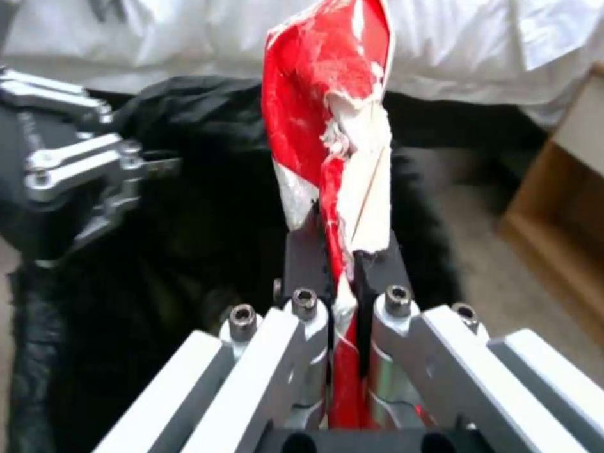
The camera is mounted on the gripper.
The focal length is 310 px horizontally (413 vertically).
Is pixel (263, 15) nearer the camera than pixel (17, 139) is? -> no
Please report the distance between the lens and pixel (180, 20). In cm, please. No need to be exact. -> From the viewpoint of this photo, pixel (180, 20) is 46cm away.
Nearer to camera: pixel (573, 306), or the wrapper at (328, 124)? -> Out of pixel (573, 306) and the wrapper at (328, 124), closest to the camera is the wrapper at (328, 124).
Pixel (549, 208) vs pixel (278, 105): is the first one nearer the camera? -> no
For this image, is pixel (312, 263) less than 20cm away from the camera? -> yes
For the log: distance between pixel (17, 139) and the wrapper at (328, 124), in cm? No need to be exact. -> As the crow flies, pixel (17, 139) to the wrapper at (328, 124) is 16cm.
